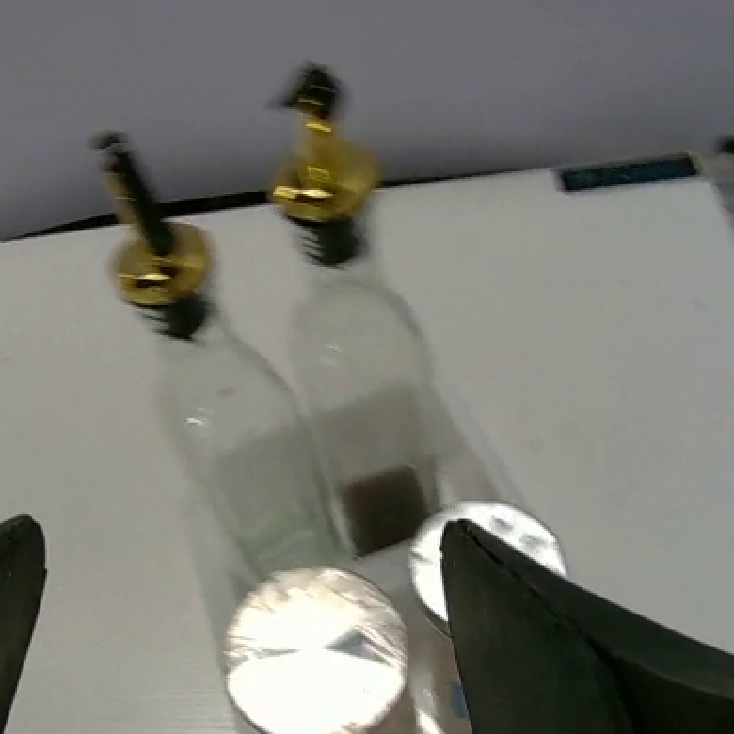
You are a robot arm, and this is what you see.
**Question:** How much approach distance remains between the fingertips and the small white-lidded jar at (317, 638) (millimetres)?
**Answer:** 36 mm

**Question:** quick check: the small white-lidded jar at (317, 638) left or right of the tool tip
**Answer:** right

